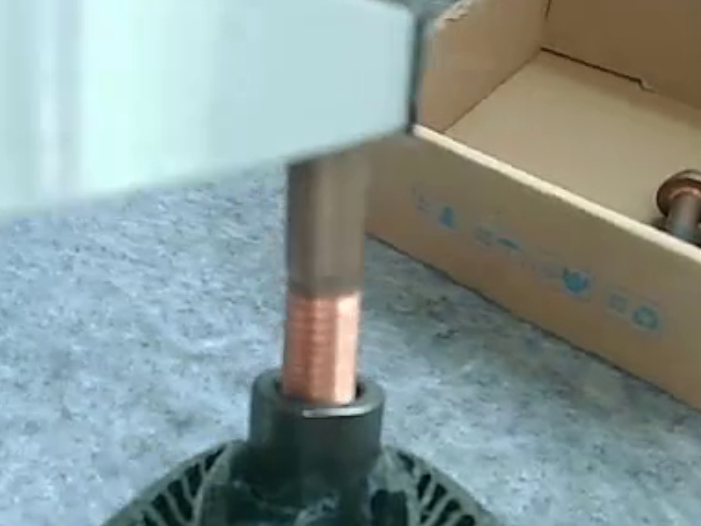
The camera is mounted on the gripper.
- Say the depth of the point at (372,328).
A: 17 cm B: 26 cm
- B
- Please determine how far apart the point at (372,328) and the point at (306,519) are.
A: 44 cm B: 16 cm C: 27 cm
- B
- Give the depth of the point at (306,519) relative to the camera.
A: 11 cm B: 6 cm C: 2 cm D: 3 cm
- A
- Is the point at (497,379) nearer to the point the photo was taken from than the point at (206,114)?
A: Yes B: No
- B
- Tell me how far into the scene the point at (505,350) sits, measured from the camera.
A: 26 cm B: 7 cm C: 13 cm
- A
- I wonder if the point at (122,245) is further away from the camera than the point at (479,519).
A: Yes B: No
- A
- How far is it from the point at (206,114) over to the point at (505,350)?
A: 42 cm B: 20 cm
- B
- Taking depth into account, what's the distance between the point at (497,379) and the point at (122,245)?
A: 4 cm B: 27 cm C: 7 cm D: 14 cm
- D
